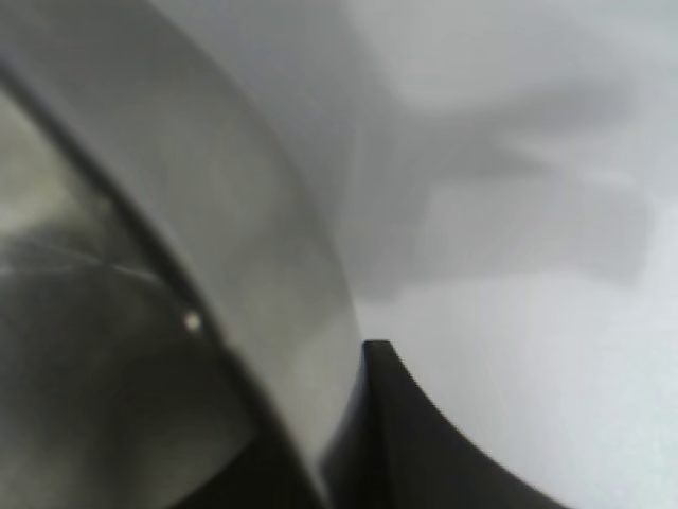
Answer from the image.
Q: Let me check the distance from the surface at x=577, y=428 to the surface at x=603, y=229. Answer in a sentence.
A: The surface at x=577, y=428 and the surface at x=603, y=229 are 5.8 cm apart.
Q: Say which is nearer to the lens: the surface at x=399, y=300 or the surface at x=587, y=119. Answer in a sentence.
A: Out of the surface at x=399, y=300 and the surface at x=587, y=119, closest to the camera is the surface at x=587, y=119.
Q: How far is the surface at x=555, y=408 away from the surface at x=587, y=119? Answer in a sentence.
A: The segment joining the surface at x=555, y=408 and the surface at x=587, y=119 has a length of 8.0 cm.
Q: How far away from the viewer does the surface at x=577, y=428 sit? Answer in a sentence.
A: The surface at x=577, y=428 is at a depth of 15.4 cm.
